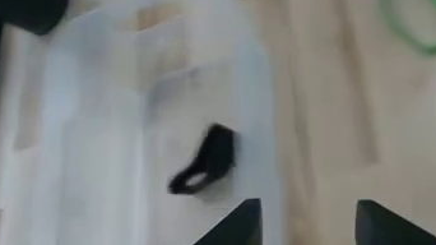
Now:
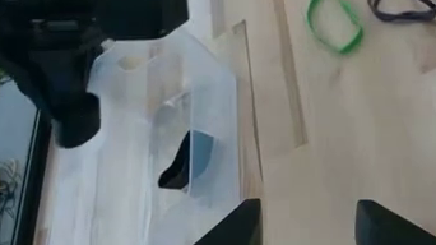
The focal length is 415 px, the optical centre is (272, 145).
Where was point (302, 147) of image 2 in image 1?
[371, 165]
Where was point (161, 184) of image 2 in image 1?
[172, 186]
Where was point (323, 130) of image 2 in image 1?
[402, 147]
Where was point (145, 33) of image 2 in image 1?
moved
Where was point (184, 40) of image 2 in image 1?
out of view
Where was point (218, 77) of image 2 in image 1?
[245, 54]
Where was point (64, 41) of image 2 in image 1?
moved
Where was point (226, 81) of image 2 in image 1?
[256, 60]
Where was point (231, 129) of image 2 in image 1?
[265, 125]
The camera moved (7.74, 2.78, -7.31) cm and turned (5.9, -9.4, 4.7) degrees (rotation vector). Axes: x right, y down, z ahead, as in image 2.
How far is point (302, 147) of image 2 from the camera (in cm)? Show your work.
Match in image 1: (371, 165)
Lens distortion: small
With the camera's turn undone = (371, 165) rotated by (-5.9, 9.4, -4.7) degrees = (451, 199)
Parallax in x = 451 - 302 = 149 px
Pixels from centre = 451 - 272 = 179 px
Depth = (focal length · move right - pixels from centre · move ahead) / parallax = (415 · 7.74 - 179 · (-7.31)) / 149 = (3212.1 - (-1308.49)) / 149 = 4520.59 / 149 = 30.3 cm
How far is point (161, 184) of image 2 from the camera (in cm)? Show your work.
Match in image 1: (172, 186)
Lens distortion: small
With the camera's turn undone = (172, 186) rotated by (-5.9, 9.4, -4.7) degrees = (246, 233)
Parallax in x = 246 - 161 = 85 px
Pixels from centre = 246 - 272 = -26 px
Depth = (focal length · move right - pixels from centre · move ahead) / parallax = (415 · 7.74 - (-26) · (-7.31)) / 85 = (3212.1 - 190.06) / 85 = 3022.04 / 85 = 35.6 cm
